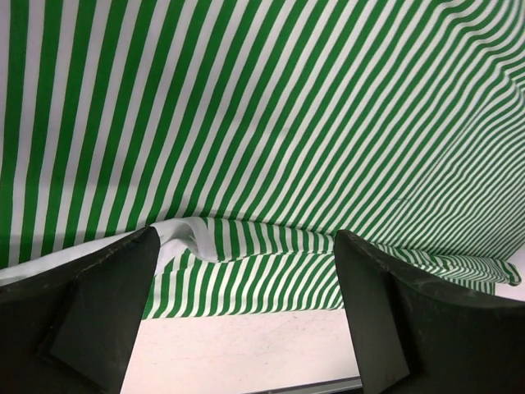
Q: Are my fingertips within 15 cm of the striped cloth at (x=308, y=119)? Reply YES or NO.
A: YES.
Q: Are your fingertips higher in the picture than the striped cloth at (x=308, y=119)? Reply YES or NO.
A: NO.
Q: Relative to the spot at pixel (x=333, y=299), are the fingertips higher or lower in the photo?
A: Higher.
